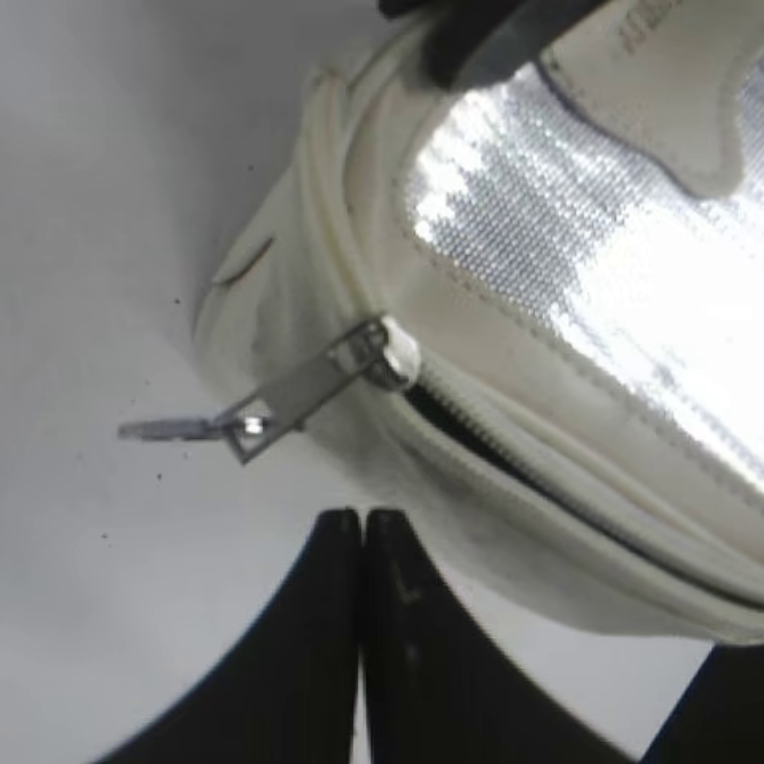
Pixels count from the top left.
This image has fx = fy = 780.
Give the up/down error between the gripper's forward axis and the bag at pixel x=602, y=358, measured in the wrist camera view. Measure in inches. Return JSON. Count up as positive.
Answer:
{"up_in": 1.1}
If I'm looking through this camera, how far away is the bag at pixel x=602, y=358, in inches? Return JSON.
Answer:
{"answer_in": 5.2}
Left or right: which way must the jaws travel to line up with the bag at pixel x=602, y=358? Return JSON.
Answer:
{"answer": "right"}
